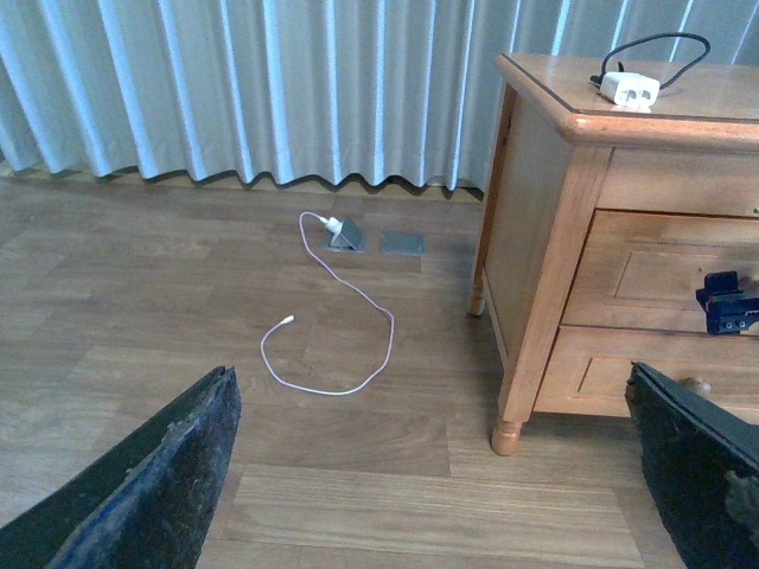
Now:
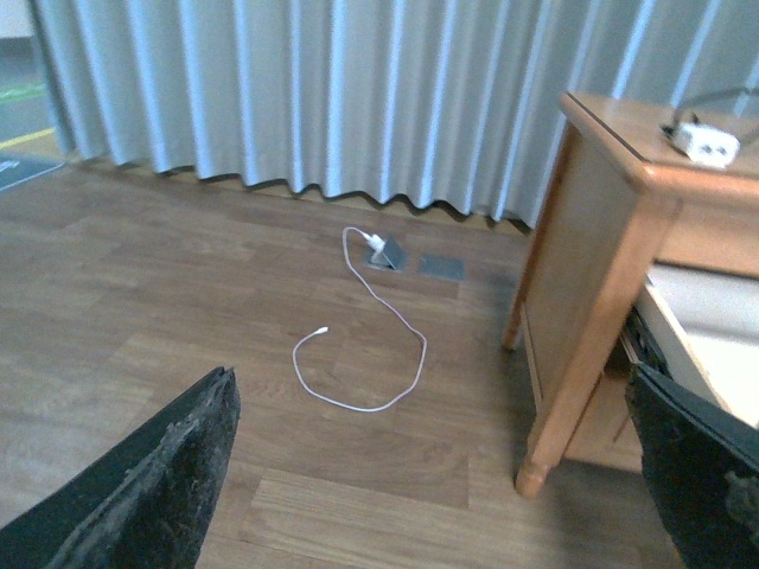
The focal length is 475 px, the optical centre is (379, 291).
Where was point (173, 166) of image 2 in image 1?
[115, 169]
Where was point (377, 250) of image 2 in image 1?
[336, 233]
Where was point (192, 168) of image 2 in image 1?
[135, 169]
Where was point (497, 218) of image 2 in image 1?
[452, 188]
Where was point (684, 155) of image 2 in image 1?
[611, 102]
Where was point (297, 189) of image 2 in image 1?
[247, 179]
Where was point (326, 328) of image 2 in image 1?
[292, 317]
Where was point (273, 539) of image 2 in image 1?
[259, 532]
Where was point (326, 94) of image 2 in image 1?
[265, 79]
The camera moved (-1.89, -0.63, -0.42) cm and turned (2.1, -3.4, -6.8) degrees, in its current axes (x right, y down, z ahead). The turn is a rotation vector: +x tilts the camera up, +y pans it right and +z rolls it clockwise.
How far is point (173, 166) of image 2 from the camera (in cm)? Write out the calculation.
Match in image 1: (115, 169)
Lens distortion: small
Without the rotation = (115, 169) rotated by (-2.1, 3.4, 6.8) degrees = (167, 163)
Parallax in x = 167 − 173 = -6 px, too small to triangulate
Depth ≈ 164.7 cm
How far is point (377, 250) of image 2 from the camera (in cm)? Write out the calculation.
Match in image 1: (336, 233)
Lens distortion: small
Without the rotation = (336, 233) rotated by (-2.1, 3.4, 6.8) degrees = (370, 248)
Parallax in x = 370 − 377 = -7 px, too small to triangulate
Depth ≈ 128.7 cm
